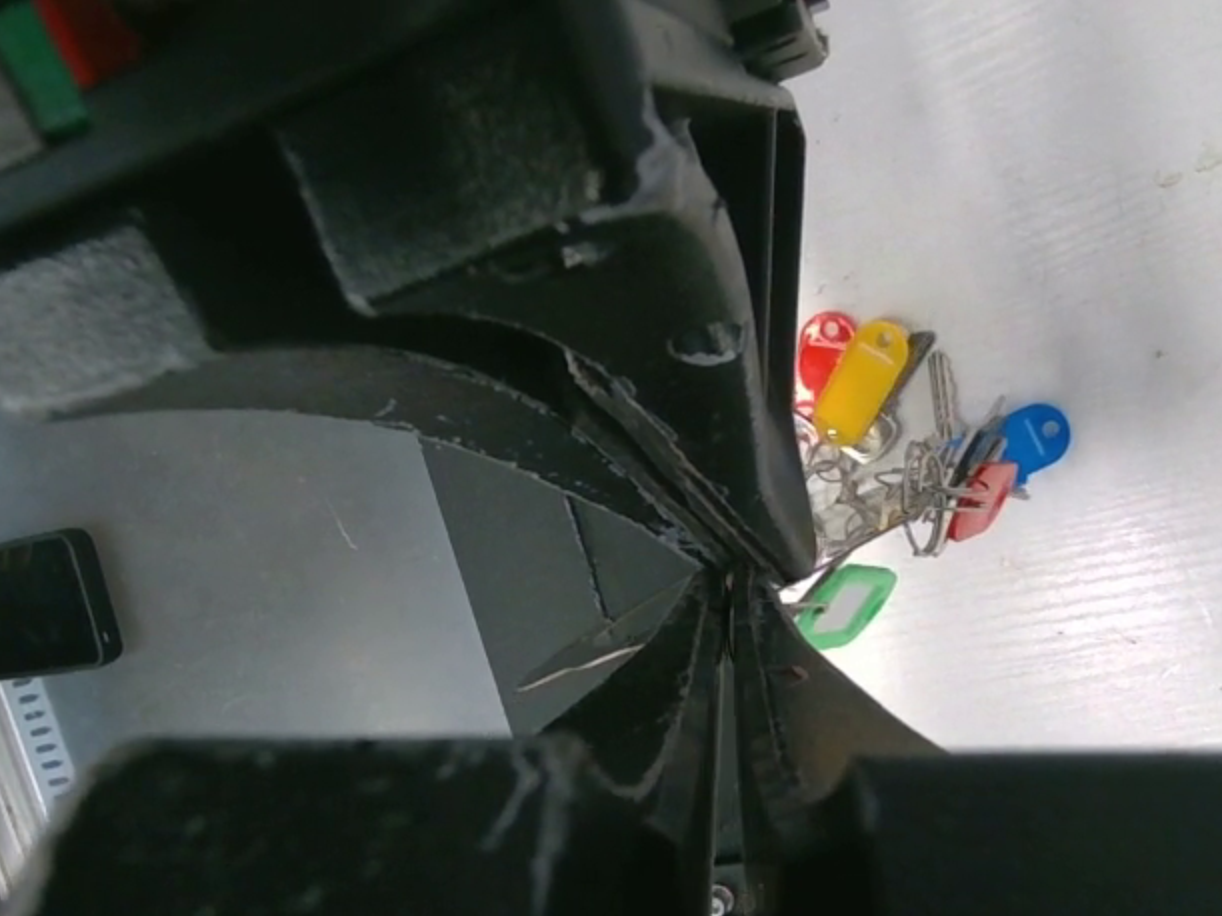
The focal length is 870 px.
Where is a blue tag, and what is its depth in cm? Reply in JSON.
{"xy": [1037, 427], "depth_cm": 29.8}
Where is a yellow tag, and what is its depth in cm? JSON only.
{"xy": [873, 365], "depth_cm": 31.6}
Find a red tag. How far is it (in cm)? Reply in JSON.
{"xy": [825, 337], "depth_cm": 32.6}
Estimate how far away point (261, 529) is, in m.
0.439
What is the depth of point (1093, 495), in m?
0.299
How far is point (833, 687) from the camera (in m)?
0.092
